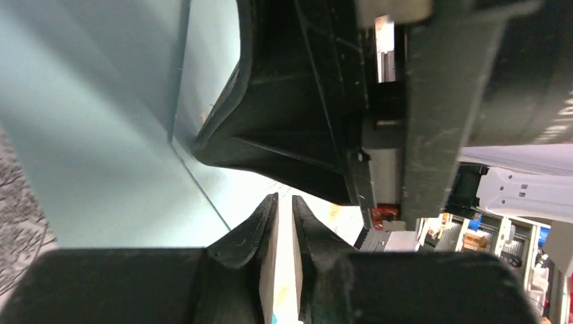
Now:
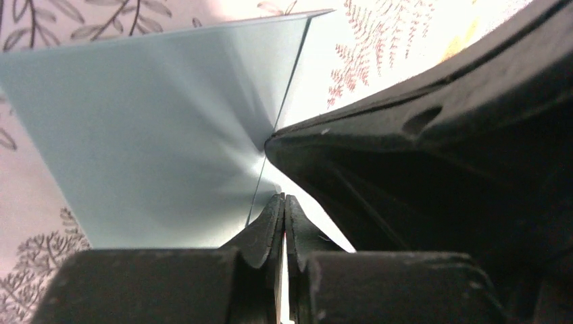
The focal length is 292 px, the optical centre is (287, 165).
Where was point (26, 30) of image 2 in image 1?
out of view
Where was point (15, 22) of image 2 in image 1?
out of view
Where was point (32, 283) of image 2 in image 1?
out of view
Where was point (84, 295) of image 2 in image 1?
on the gripper
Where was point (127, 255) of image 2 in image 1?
on the gripper
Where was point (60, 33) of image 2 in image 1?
out of view
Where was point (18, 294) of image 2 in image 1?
out of view
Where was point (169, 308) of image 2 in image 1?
on the gripper
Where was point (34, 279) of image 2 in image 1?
out of view
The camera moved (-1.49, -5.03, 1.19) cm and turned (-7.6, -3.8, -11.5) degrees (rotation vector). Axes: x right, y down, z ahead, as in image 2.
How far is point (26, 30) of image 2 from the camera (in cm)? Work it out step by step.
Match in image 1: out of view, so can't triangulate
Estimated depth ≈ 5.8 cm
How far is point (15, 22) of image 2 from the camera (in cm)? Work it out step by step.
Match in image 1: out of view, so can't triangulate
Estimated depth ≈ 5.7 cm
